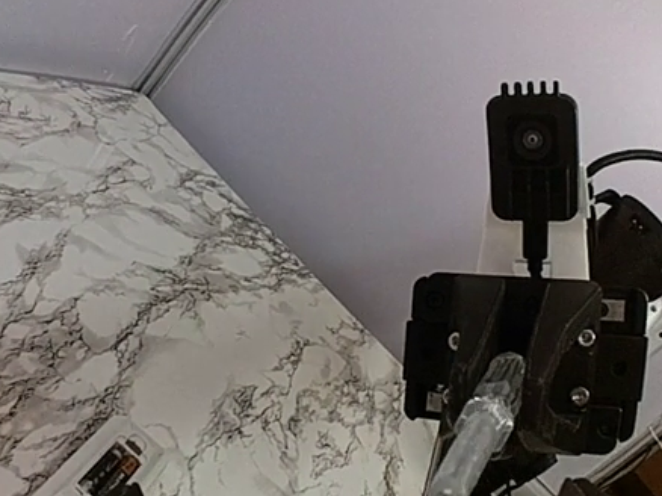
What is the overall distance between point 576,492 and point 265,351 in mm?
452

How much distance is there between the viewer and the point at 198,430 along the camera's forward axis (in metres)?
0.369

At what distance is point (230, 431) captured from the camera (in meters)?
0.393

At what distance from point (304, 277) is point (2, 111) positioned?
1.485ft

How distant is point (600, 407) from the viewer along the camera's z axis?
174 mm

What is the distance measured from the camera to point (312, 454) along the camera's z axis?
44.2 cm

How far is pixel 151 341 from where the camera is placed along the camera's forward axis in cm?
40.7

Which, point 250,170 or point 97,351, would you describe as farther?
point 250,170

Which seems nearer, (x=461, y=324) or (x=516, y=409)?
(x=516, y=409)

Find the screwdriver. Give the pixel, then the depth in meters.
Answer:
(473,445), 0.098 meters

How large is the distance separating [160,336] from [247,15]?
1.915 feet

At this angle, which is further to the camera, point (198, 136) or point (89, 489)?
point (198, 136)

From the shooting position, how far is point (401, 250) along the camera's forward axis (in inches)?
29.59

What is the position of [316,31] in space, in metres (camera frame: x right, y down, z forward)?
(-0.024, -0.338, 0.748)

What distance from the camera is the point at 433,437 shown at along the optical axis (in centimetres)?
62.1

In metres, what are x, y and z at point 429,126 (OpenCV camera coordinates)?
(0.143, -0.177, 0.717)

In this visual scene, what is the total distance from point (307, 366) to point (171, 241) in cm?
20.3

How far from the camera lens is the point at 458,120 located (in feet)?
2.308
